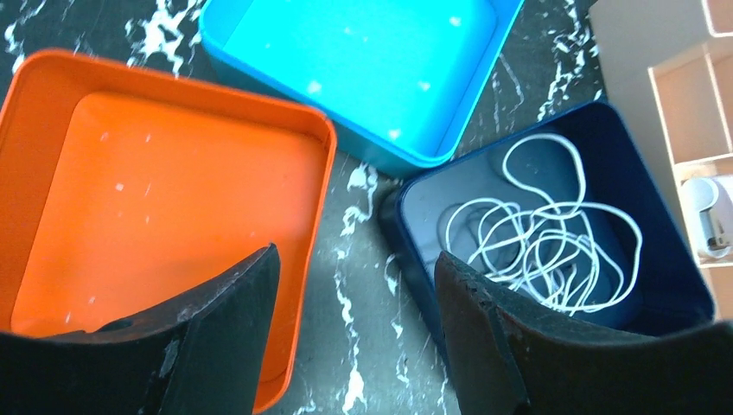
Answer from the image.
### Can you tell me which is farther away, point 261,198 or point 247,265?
point 261,198

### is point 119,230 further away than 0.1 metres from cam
yes

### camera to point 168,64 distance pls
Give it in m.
0.28 metres

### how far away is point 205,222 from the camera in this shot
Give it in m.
0.27 metres

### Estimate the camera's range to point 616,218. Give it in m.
0.31 metres

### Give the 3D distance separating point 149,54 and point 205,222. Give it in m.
0.13 metres

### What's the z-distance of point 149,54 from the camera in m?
0.28 metres

